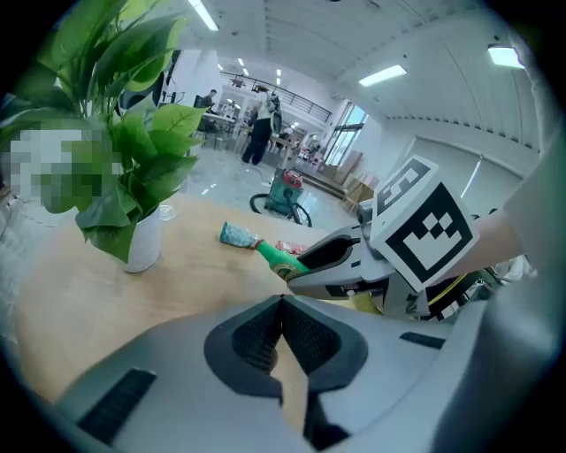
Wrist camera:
the bottle at pixel (280, 258) to pixel (193, 290) dist ... 14.1 centimetres
the bottle at pixel (280, 258) camera range ... 18.5 centimetres
pixel (198, 186) to pixel (256, 180) dist ... 97.4 centimetres
distance camera to pixel (214, 255) ... 23.1 centimetres
estimated 3D distance, pixel (281, 299) to pixel (337, 186) ... 428.8 centimetres
camera-to-pixel (193, 290) distance ... 16.8 centimetres
pixel (337, 186) depth value ... 379.0 centimetres
real distance pixel (214, 255) to pixel (176, 305) ... 10.9 centimetres
